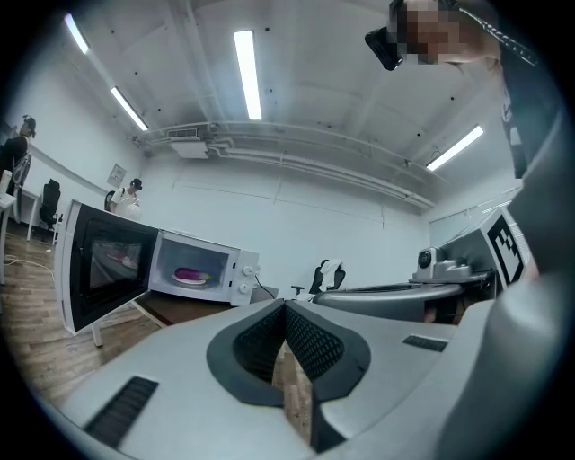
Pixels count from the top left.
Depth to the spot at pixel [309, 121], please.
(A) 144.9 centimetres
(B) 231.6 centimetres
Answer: B
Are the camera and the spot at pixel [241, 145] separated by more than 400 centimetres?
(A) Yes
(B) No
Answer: B
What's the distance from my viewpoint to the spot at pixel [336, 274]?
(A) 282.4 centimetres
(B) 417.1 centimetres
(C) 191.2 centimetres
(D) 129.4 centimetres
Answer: C
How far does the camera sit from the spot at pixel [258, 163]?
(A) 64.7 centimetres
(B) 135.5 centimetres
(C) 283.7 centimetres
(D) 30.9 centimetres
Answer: C
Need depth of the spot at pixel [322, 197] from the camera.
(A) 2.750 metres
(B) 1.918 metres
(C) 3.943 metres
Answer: A
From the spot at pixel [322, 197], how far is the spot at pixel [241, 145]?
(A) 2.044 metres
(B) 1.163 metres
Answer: A
